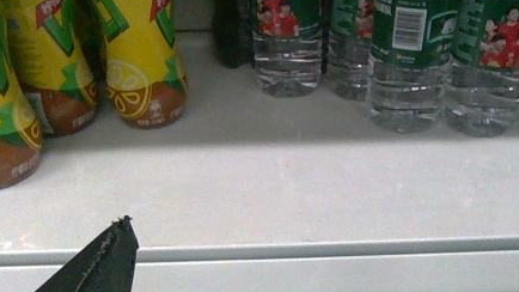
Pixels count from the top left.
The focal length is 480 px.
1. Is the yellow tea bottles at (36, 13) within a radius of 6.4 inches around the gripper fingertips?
nope
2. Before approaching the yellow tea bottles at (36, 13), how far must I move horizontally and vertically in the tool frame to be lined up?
7.3 inches left, 1.1 inches down
